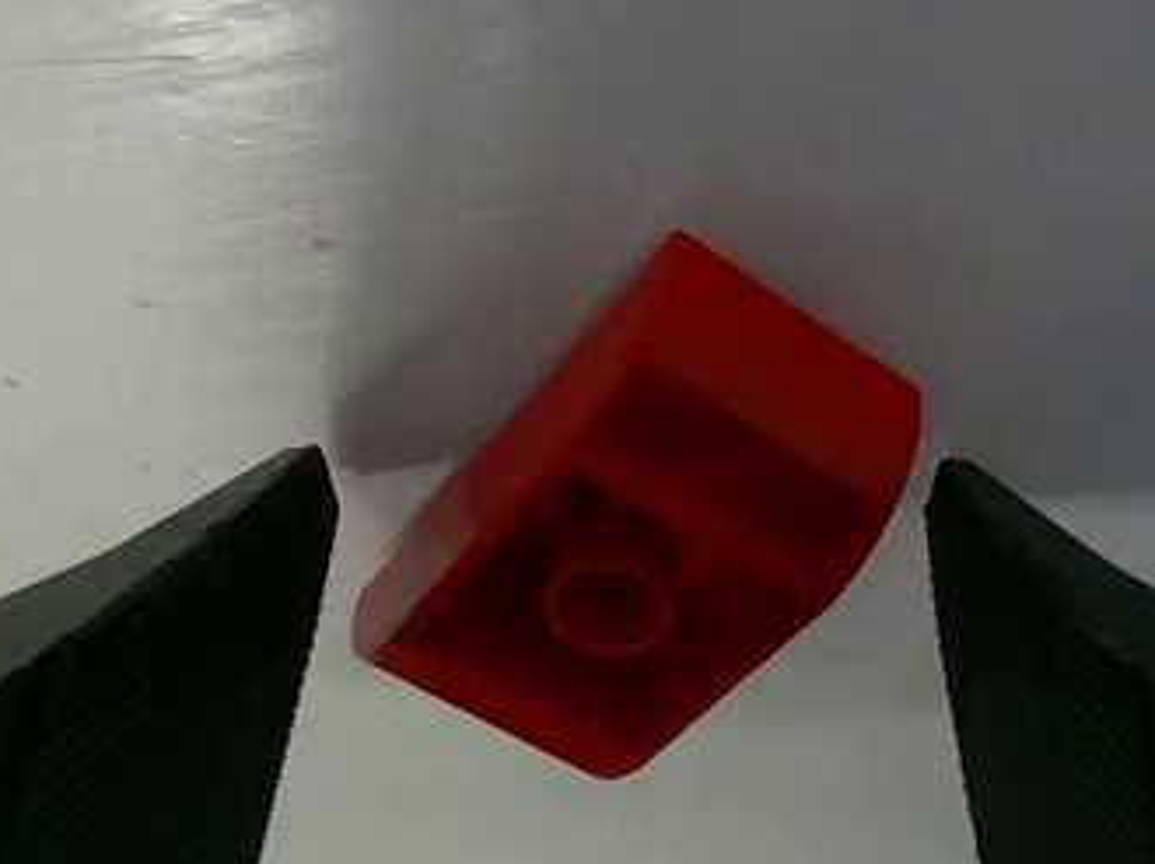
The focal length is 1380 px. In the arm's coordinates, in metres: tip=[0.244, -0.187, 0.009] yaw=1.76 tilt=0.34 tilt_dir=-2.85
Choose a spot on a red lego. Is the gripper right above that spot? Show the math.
Red lego: pixel (694, 484)
Going straight down, the gripper lands at: (623, 479)
Offset right in the image ≈ 0.009 m
Offset up in the image ≈ 0.014 m
Image right, in the arm's axes = (cos(yaw), sin(yaw)) = (cos(1.76), sin(1.76)) = (-0.188, 0.982)
Image up, in the arm's axes = (-sin(yaw), cos(yaw)) = (-0.982, -0.188)
Move = offset right × image right + offset up × image up = 0.009 × (-0.188, 0.982) + 0.014 × (-0.982, -0.188) = (-0.015, 0.006) m
Target = tip + move = (0.244, -0.187) + (-0.015, 0.006) = (0.229, -0.181) m
Distance to move = √((-0.015)² + 0.006²) = 0.016 m
Lined up (within 0.02 m)? 0.016 < 0.02, so yes
